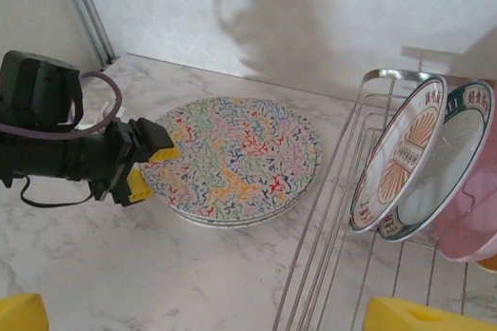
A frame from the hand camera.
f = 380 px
Since the dish rack located at (341, 267) won't move, the pink plate located at (472, 236) must go to the left in the image to meet it.
Sliding the pink plate located at (472, 236) over to the white plate located at (407, 143) would move it in the image in this vertical direction: up.
To line the white plate located at (407, 143) up with the gripper, the robot's other arm would have to move it in this image to the left.
